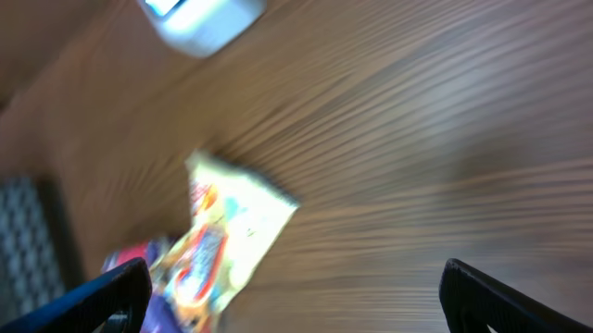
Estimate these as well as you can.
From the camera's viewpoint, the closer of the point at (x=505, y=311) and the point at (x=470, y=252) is the point at (x=505, y=311).
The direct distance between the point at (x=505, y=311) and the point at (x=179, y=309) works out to 367 mm.
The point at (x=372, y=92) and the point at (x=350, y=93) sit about 21 mm from each other.
